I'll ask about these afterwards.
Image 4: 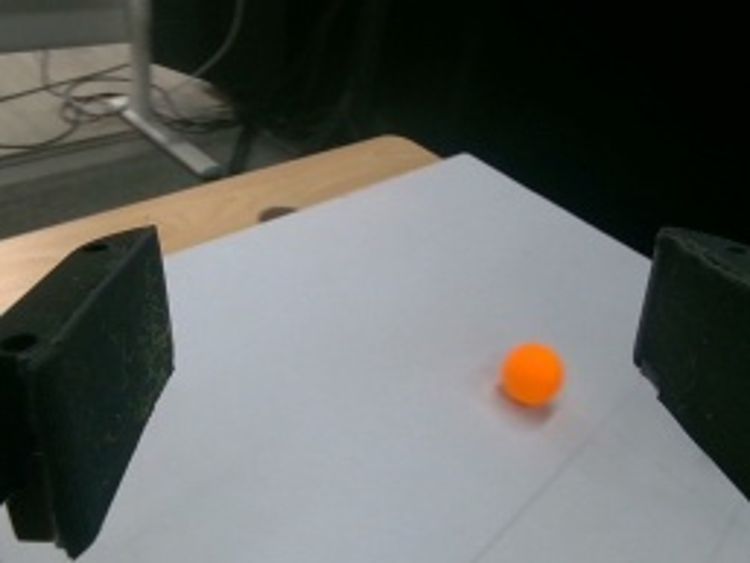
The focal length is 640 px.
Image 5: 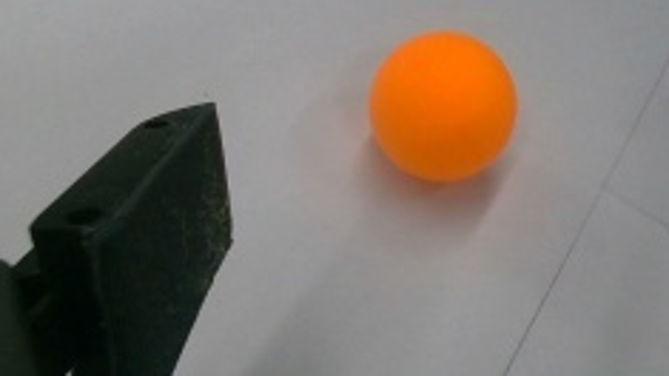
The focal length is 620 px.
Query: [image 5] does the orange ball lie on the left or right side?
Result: right
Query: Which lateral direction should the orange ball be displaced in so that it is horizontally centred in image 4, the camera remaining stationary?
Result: left
